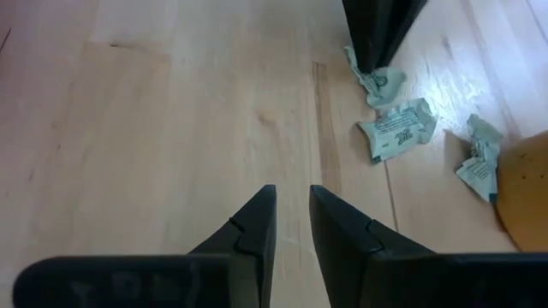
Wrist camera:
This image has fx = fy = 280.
Does the stray packet seen at (404, 127) appear on the left or right relative to the tool tip? Return JSON.
Answer:
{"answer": "right"}
What's the image-vertical offset of the stray packet seen at (404, 127) from the gripper's line in the wrist camera in millimeters? Return JSON. Use signs: + is down.
Answer:
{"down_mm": -9}
How much more must the gripper move forward for its fingers to be level with the stray packet seen at (404, 127) in millimeters? Return JSON.
Answer:
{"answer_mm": 75}
